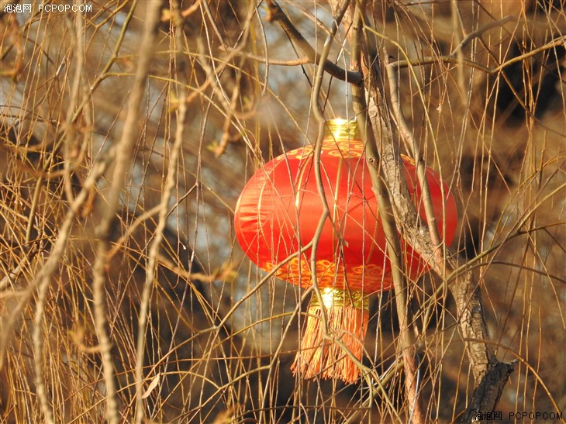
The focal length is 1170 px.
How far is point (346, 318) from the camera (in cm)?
214.5
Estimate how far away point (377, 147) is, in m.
1.834
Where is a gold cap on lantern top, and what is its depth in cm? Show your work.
Position in the image: (343, 129)
Opposite edges: (326, 127), (359, 132)
Size in the image = √((359 - 326)² + (132 - 127)²) = 33 px
True size ≈ 6.0 cm
Distance = focal length × true size / size in the image = 1170 × 6.0 / 33 = 212.7 cm
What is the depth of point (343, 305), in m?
2.128
